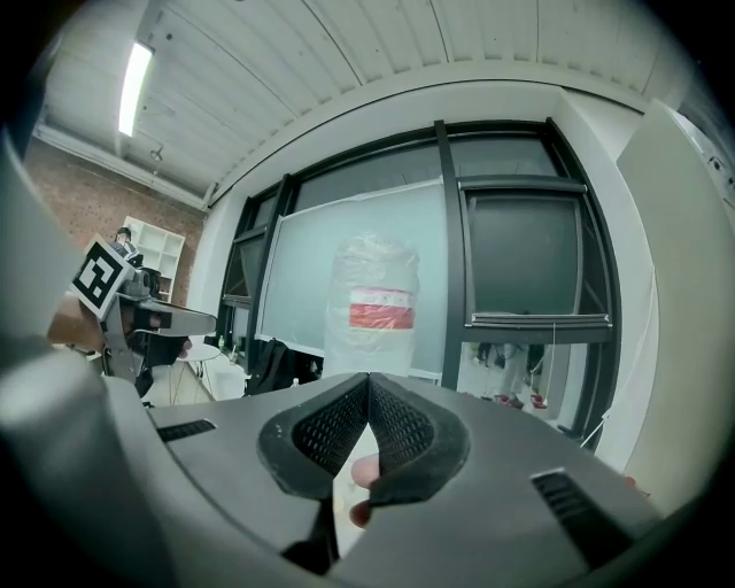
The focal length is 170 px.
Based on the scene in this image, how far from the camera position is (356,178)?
4.648ft

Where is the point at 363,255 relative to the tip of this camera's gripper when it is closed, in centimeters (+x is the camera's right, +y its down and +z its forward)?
(-0.9, -13.3, 32.2)

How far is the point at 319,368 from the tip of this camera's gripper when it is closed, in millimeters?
1317

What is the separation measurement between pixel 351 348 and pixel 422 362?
24.89 inches

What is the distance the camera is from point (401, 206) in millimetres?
1110

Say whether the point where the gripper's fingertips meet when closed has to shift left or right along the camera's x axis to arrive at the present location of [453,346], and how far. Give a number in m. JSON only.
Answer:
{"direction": "right", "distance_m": 0.405}

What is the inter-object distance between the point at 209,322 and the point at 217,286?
95.82 inches

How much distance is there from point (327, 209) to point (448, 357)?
4.610ft

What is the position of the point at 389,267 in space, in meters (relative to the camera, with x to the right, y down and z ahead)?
(0.048, -0.049, 0.413)

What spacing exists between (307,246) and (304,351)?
34.10 inches

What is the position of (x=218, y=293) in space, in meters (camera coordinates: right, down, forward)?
(-1.977, 0.080, 1.856)

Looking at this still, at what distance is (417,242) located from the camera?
1.020 meters

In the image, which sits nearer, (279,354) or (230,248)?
(279,354)

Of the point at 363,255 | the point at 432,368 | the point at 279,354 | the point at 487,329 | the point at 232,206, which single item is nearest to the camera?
the point at 363,255

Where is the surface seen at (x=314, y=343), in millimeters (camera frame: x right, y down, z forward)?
(-412, 420, 1220)

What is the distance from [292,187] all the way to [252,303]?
1.398 m

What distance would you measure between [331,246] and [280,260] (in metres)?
0.618

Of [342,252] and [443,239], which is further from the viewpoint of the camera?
[443,239]

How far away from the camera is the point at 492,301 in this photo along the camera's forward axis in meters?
0.777

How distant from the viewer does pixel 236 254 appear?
6.552 feet

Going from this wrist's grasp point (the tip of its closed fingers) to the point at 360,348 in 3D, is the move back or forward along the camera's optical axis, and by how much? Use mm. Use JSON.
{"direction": "forward", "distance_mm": 293}

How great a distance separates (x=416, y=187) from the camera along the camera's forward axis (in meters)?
1.089

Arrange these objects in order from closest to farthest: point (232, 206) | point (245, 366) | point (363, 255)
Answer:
point (363, 255) < point (245, 366) < point (232, 206)

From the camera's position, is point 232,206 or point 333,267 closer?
point 333,267

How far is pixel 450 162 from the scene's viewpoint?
3.018ft

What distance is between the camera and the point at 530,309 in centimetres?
69.3

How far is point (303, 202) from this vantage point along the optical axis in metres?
1.686
